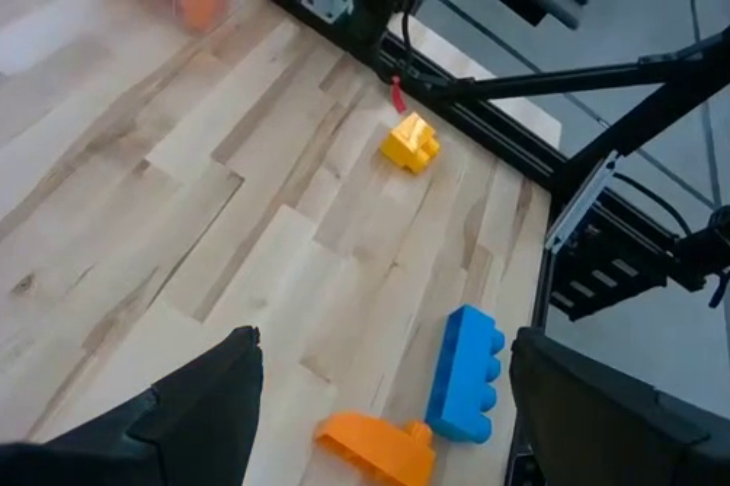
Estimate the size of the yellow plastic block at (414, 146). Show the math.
Physical span ≈ 5.8 cm
Endpoints: (393, 128), (429, 159)
Apparent span = √((429 − 393)² + (159 − 128)²) = 48 px
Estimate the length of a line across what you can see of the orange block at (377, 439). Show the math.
Physical span ≈ 9.3 cm
Endpoints: (332, 416), (431, 468)
Apparent span = √((431 − 332)² + (468 − 416)²) = 112 px
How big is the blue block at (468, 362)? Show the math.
Physical span ≈ 13.1 cm
Endpoints: (455, 440), (478, 310)
Apparent span = √((478 − 455)² + (440 − 310)²) = 132 px
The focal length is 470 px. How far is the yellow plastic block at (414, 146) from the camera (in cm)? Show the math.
Distance = focal length × physical span / apparent span = 470 × 5.8 / 48 = 56.8 cm
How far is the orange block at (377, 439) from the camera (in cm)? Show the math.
Distance = focal length × physical span / apparent span = 470 × 9.3 / 112 = 39.0 cm
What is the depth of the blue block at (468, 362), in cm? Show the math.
Distance = focal length × physical span / apparent span = 470 × 13.1 / 132 = 46.6 cm
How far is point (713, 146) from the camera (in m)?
3.26
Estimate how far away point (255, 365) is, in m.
0.10
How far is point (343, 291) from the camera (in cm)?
46.8
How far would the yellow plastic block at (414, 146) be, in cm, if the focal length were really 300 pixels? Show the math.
Distance = focal length × physical span / apparent span = 300 × 5.8 / 48 = 36.2 cm
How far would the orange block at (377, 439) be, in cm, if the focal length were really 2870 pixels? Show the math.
Distance = focal length × physical span / apparent span = 2870 × 9.3 / 112 = 238.3 cm
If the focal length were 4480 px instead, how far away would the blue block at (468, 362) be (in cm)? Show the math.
Distance = focal length × physical span / apparent span = 4480 × 13.1 / 132 = 444.6 cm
